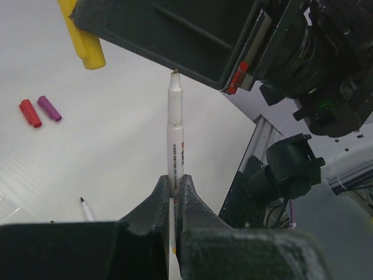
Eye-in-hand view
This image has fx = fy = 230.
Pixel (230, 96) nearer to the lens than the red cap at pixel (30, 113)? nope
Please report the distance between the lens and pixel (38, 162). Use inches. 11.0 inches
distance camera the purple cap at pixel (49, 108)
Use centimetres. 31.8 centimetres
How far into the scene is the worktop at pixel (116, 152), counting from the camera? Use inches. 13.7 inches
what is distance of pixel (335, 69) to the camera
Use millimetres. 205 millimetres
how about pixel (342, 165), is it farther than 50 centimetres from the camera yep
